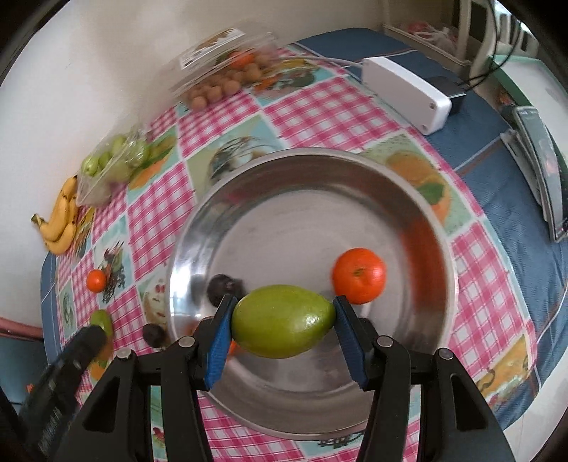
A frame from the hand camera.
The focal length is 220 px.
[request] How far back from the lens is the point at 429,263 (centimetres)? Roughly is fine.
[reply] about 13 centimetres
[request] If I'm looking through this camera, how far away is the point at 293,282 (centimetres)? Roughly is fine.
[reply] about 18 centimetres
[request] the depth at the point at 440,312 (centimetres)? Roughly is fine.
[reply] about 12 centimetres
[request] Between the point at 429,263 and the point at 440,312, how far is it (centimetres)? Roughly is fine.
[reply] about 4 centimetres
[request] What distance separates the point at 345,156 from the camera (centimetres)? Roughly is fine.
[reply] about 16 centimetres
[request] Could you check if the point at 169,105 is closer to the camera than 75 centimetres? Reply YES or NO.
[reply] YES
